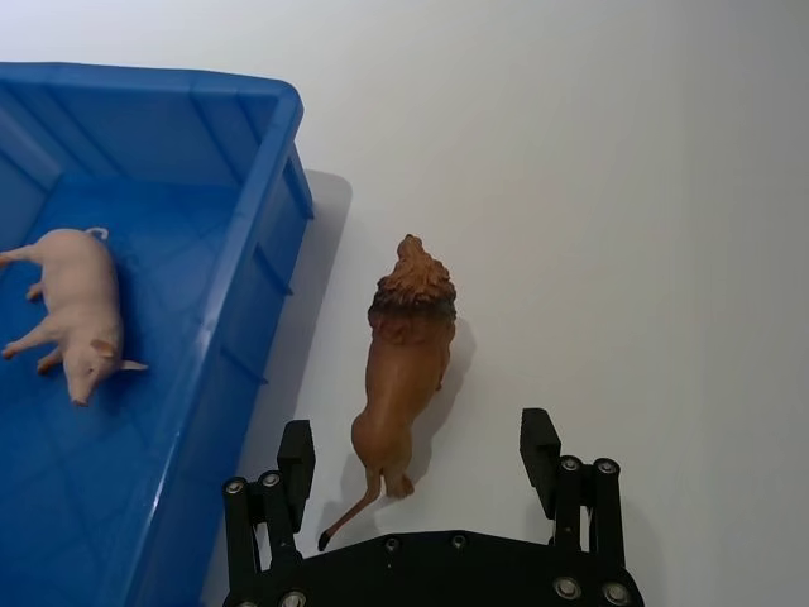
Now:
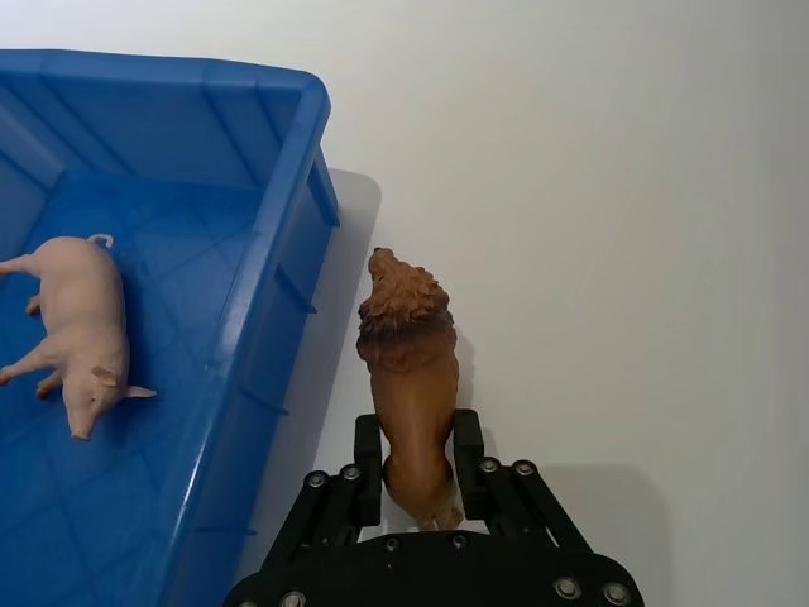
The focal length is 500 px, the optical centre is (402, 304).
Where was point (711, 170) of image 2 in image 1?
[642, 166]
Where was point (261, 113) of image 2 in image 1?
[242, 117]
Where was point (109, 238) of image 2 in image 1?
[104, 231]
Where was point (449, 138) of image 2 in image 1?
[413, 142]
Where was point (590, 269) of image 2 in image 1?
[537, 253]
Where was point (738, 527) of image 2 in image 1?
[663, 469]
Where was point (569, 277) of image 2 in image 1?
[518, 260]
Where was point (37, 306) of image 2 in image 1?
[38, 292]
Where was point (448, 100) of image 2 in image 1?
[412, 109]
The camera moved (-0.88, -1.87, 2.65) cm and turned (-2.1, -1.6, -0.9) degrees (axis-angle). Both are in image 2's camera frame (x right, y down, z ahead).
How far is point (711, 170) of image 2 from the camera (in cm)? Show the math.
In image 1: (642, 166)
Lens distortion: small
Without the rotation = (642, 166) rotated by (2.1, 1.6, 0.9) degrees = (665, 148)
Shift in x = 665 − 711 = -46 px
Pixels from centre = 665 − 402 = 263 px
Depth = (focal length × move right − pixels from centre × move ahead) ÷ shift = (500 × (-0.88) − 263 × 2.65) ÷ (-46) = (-440 − 696.95) ÷ (-46) = -1136.95 ÷ (-46) = 24.7 cm
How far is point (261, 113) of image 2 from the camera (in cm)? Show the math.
In image 1: (242, 117)
Lens distortion: small
Without the rotation = (242, 117) rotated by (2.1, 1.6, 0.9) degrees = (258, 95)
Shift in y = 95 − 113 = -18 px
Pixels from centre = 95 − 304 = -209 px
Depth = (focal length × move down − pixels from centre × move ahead) ÷ shift = (500 × (-1.87) − (-209) × 2.65) ÷ (-18) = (-935 − (-553.85)) ÷ (-18) = -381.15 ÷ (-18) = 21.2 cm
